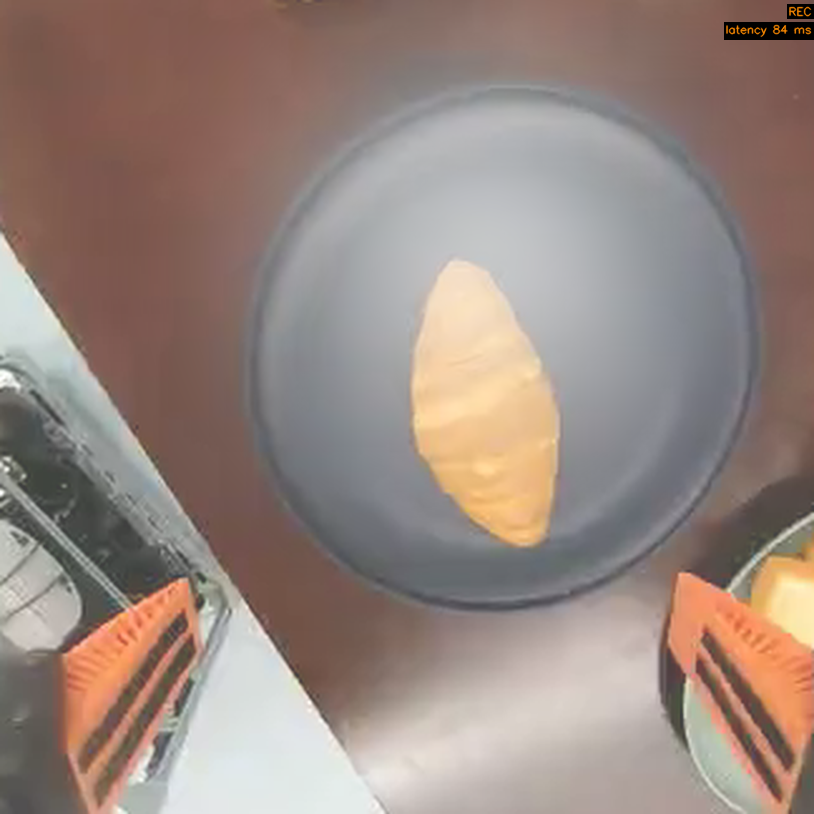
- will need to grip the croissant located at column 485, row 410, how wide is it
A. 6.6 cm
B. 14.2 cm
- A
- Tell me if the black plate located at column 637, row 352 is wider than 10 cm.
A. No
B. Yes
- B
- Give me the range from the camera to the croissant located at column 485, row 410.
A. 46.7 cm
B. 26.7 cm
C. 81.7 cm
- B
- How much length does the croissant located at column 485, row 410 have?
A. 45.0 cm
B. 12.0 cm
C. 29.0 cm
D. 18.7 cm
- B
